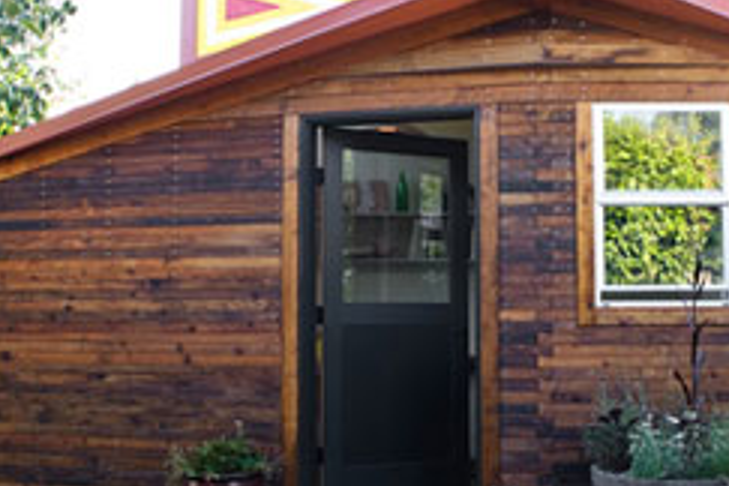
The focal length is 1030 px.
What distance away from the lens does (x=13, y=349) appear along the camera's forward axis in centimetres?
616

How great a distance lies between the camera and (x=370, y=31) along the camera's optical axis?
5.46 meters

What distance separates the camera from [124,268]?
597 centimetres

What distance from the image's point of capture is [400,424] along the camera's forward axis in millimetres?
5817

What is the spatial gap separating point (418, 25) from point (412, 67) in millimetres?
224

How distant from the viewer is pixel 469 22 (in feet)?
17.9

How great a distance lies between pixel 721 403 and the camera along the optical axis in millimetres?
5004

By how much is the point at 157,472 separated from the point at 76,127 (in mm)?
1997

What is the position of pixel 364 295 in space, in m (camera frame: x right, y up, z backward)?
(0.01, -0.30, -5.78)

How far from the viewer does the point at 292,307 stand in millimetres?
5600

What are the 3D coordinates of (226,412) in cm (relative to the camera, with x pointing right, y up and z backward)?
(-75, -93, -569)

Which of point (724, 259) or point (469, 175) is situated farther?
point (469, 175)

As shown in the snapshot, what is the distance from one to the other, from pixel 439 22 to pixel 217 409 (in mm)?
2427

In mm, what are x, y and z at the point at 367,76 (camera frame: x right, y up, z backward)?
(24, 906, -5616)

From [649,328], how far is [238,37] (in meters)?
4.45

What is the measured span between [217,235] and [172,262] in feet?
1.05

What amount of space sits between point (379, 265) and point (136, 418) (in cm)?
162

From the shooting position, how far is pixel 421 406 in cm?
588

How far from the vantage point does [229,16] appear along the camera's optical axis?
8.28 metres
